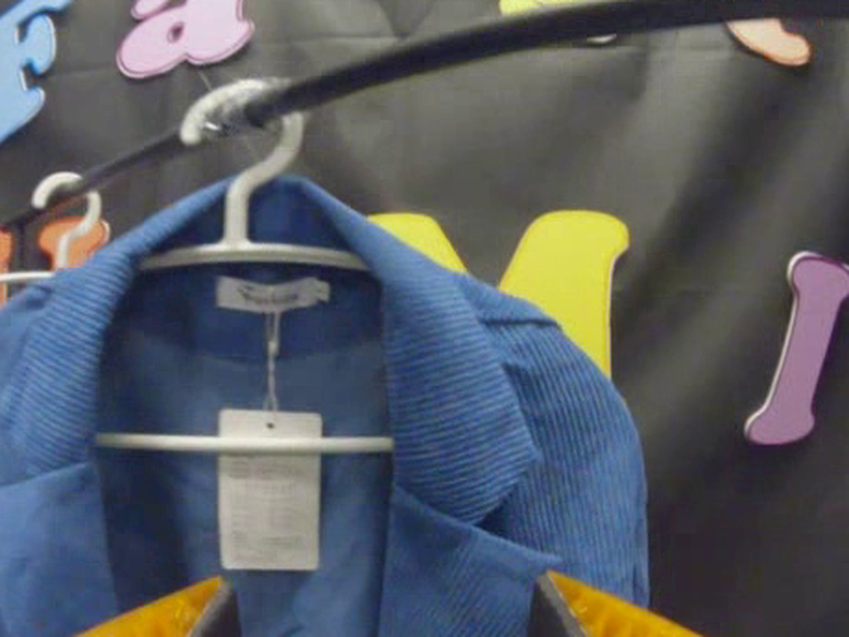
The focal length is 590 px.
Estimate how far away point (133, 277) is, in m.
0.242
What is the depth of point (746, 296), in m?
0.707
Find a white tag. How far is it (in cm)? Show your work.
Location: (261, 298)
Endpoints: (216, 295), (329, 295)
Apparent size = 329 - 216 = 113 px
Real size ~ 5.6 cm
Distance from the camera = focal length * real size / apparent size = 590 * 5.6 / 113 = 29.2 cm
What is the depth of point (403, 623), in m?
0.267
